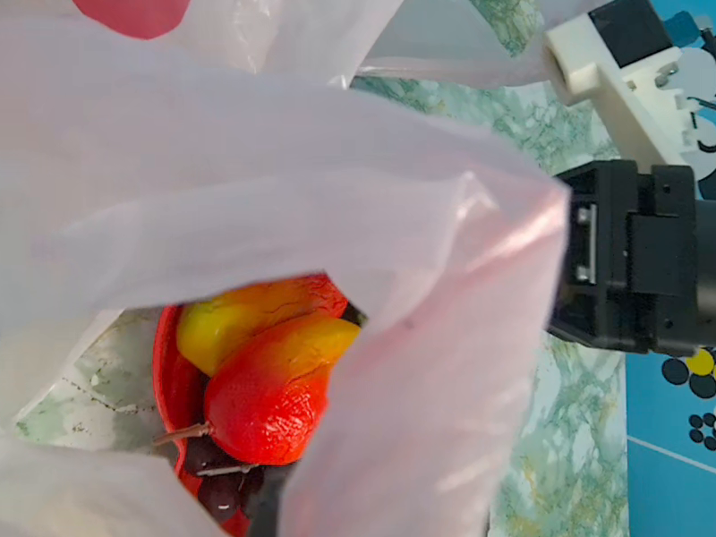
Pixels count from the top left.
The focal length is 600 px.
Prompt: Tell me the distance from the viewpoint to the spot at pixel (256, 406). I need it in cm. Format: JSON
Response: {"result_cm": 24.5}

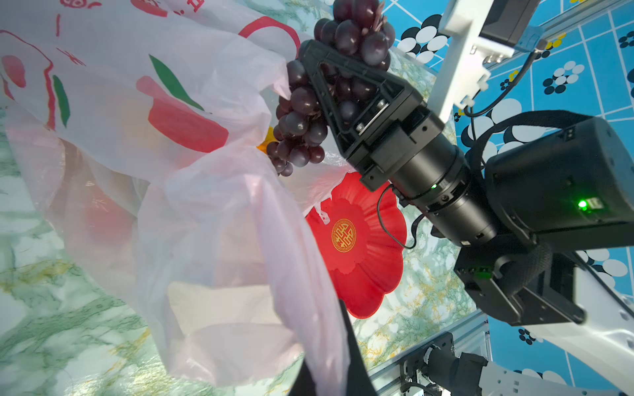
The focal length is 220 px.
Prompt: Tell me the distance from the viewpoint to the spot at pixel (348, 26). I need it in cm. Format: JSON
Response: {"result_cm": 14.7}

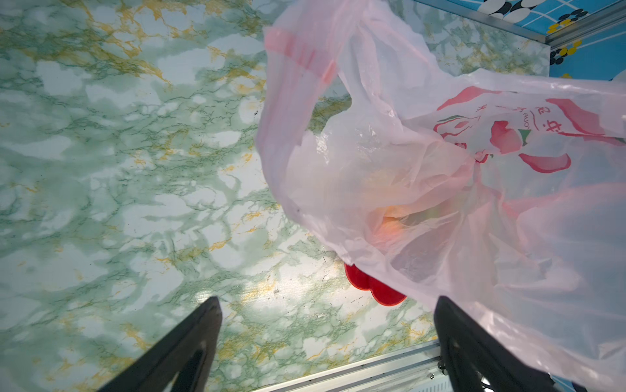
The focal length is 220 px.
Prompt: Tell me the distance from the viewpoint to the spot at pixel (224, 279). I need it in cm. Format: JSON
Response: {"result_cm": 36.8}

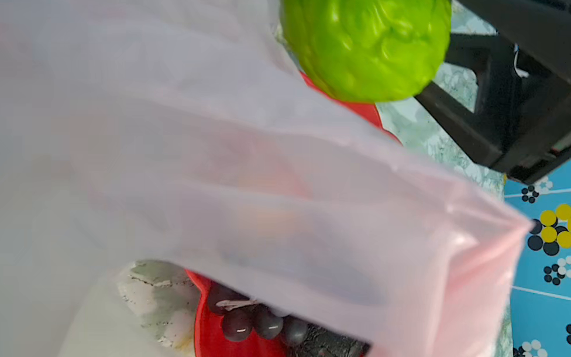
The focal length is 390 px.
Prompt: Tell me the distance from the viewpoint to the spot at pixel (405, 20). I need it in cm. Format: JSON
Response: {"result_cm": 14.8}

